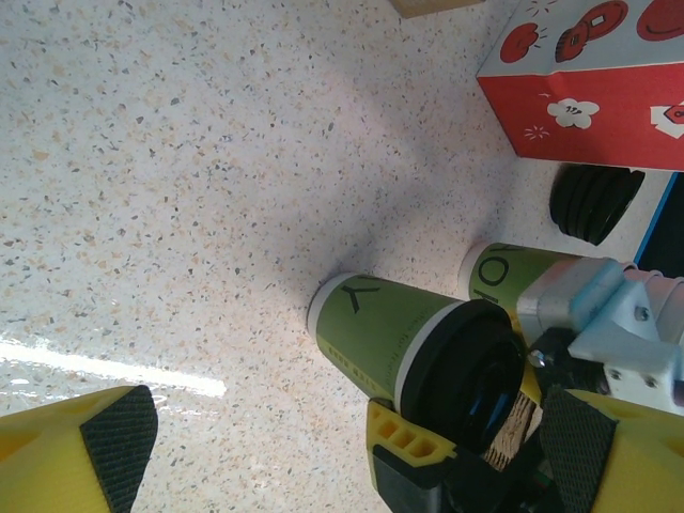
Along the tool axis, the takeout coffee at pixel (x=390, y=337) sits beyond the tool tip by 11 cm.
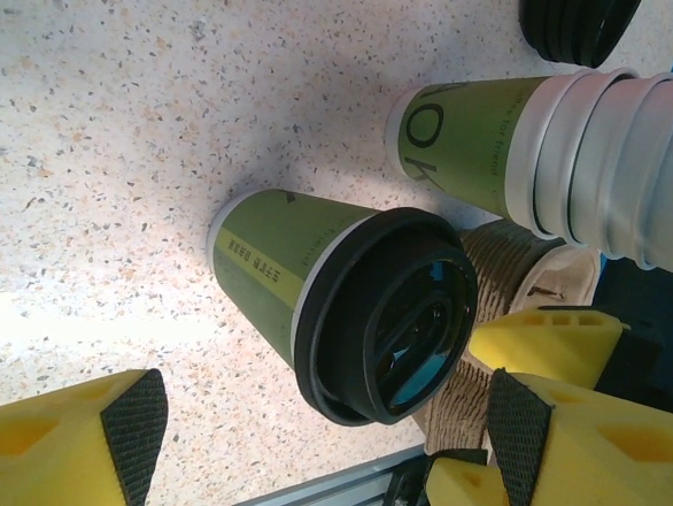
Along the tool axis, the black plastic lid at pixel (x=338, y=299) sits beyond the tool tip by 5 cm.
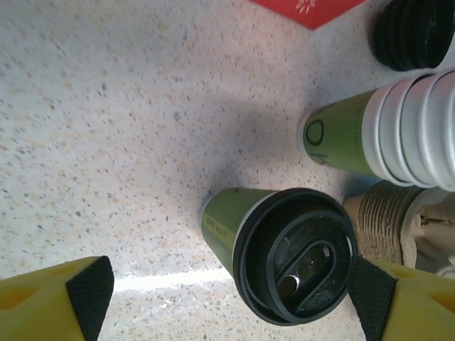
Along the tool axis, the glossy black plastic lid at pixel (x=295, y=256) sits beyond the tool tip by 5 cm.
